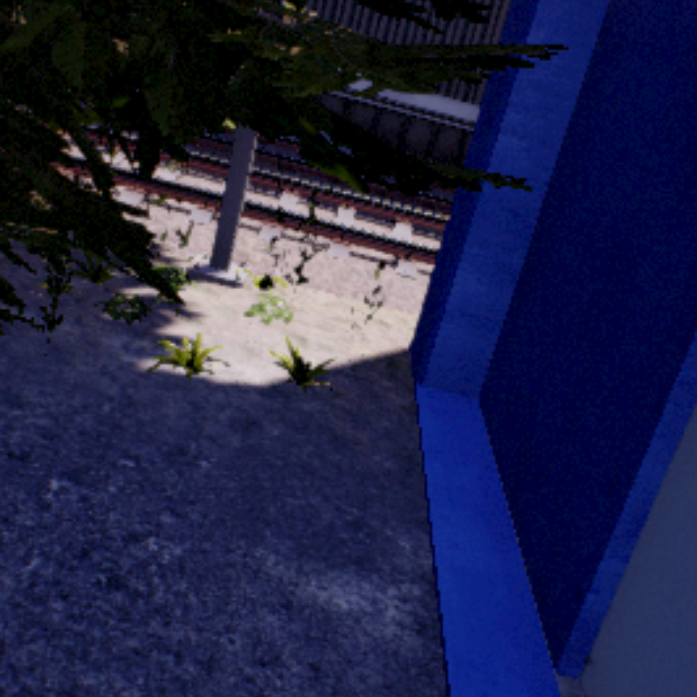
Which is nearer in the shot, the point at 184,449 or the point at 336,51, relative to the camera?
the point at 336,51

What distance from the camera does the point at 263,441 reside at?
16.8ft

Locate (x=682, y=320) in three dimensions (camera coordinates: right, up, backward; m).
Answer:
(1.32, 0.11, -3.28)

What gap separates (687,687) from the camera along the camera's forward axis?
2.82 m

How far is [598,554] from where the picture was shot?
11.6ft

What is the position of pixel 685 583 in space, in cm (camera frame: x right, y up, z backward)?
(121, -84, -300)

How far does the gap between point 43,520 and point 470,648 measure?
2.03 meters

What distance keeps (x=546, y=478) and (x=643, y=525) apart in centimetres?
103

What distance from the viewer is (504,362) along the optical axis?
5.96 m

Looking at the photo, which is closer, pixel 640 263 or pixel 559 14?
pixel 640 263

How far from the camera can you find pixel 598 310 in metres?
4.27

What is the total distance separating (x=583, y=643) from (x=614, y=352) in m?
1.31

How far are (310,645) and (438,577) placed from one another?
87 cm

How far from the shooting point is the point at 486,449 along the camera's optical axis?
5.71 meters

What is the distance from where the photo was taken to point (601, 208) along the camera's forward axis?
4.62 metres

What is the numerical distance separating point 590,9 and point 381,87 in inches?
139

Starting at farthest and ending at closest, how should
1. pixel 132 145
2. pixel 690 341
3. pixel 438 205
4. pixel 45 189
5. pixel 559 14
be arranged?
pixel 438 205 → pixel 132 145 → pixel 559 14 → pixel 690 341 → pixel 45 189

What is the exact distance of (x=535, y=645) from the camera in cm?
385

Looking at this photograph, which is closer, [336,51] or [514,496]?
[336,51]

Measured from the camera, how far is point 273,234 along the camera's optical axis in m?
9.09

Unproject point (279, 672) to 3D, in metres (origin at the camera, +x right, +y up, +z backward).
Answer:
(-0.27, -1.29, -3.38)

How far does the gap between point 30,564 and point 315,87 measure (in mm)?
2337

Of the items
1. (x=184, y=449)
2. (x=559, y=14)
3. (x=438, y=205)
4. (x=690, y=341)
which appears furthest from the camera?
(x=438, y=205)
